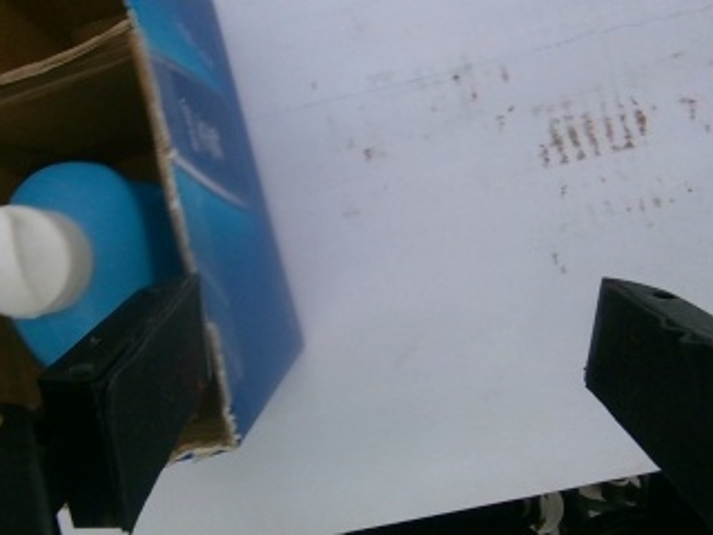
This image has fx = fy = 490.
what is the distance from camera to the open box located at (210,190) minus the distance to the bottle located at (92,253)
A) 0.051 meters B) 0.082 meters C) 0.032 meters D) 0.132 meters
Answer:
A
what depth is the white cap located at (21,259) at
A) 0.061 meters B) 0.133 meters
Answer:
B
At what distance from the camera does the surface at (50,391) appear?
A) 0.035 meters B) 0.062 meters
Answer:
B
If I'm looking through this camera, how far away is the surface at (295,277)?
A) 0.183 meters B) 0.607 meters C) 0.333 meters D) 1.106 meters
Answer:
C
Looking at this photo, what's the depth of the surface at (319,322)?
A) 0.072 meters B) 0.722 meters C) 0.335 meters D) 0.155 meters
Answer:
C
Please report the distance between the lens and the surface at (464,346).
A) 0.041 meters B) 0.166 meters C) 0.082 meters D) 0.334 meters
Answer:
D
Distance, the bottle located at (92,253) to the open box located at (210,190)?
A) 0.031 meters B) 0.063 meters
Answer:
B
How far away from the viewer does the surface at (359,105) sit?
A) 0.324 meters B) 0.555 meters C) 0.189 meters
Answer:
A
